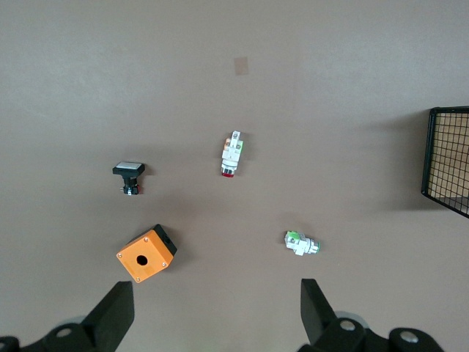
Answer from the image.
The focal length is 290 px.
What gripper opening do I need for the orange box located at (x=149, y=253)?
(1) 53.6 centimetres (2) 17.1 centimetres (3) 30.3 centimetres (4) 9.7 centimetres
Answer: (4) 9.7 centimetres
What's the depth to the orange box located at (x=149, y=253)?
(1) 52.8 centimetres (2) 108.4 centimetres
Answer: (1) 52.8 centimetres
